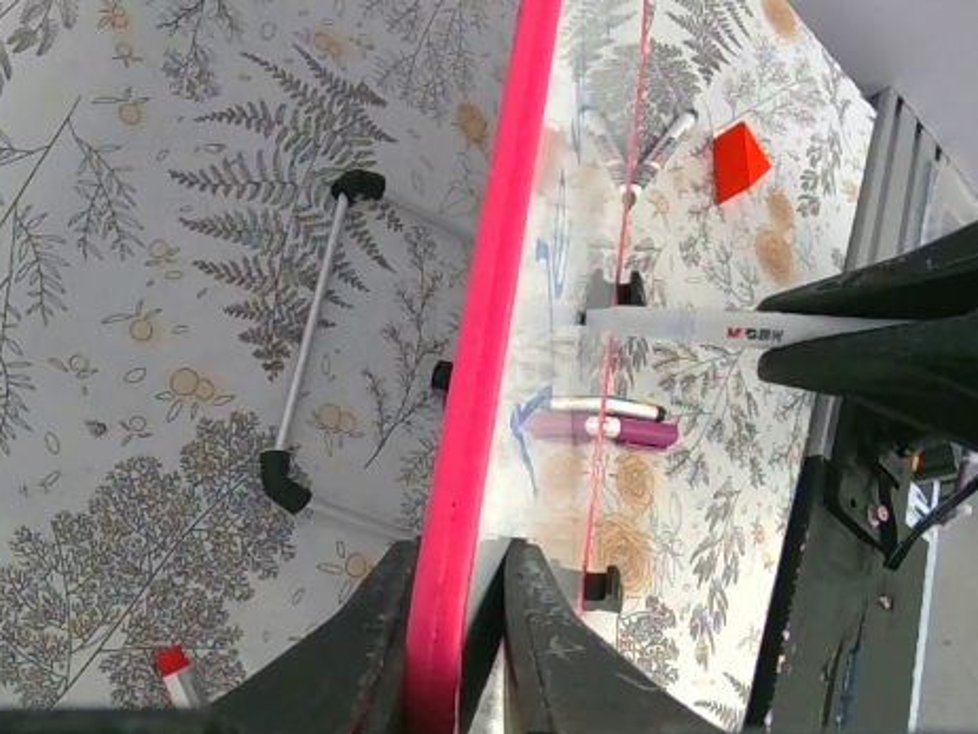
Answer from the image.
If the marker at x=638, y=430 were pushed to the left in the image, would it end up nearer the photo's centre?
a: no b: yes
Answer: b
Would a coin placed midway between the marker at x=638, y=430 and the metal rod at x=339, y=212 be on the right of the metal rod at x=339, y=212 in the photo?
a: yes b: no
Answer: a
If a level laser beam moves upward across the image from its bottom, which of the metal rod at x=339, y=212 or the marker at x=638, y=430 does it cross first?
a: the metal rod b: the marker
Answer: b
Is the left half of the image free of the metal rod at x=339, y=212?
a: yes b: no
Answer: b
